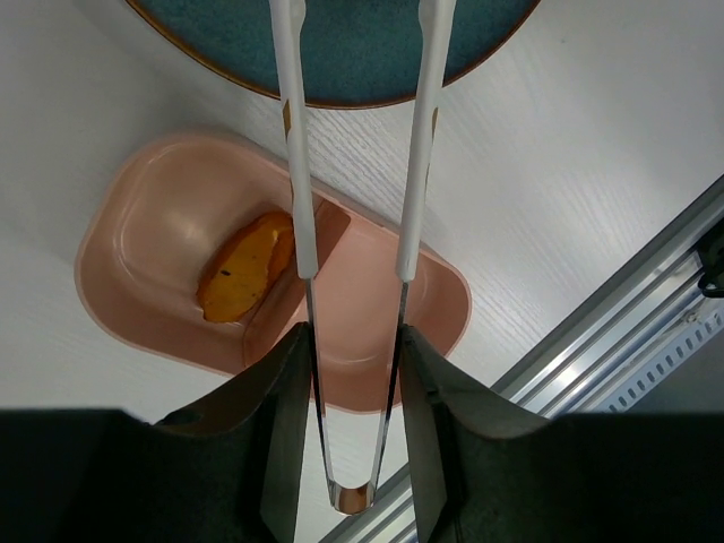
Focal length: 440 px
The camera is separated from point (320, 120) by 0.217 m.
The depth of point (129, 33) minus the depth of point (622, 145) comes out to -0.102 m.
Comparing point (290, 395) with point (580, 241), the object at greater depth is point (580, 241).
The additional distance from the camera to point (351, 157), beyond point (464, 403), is 0.149 m.
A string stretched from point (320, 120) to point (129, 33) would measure 0.087 m.
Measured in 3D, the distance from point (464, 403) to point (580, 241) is 0.266 m.
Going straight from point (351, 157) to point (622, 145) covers 0.182 m.
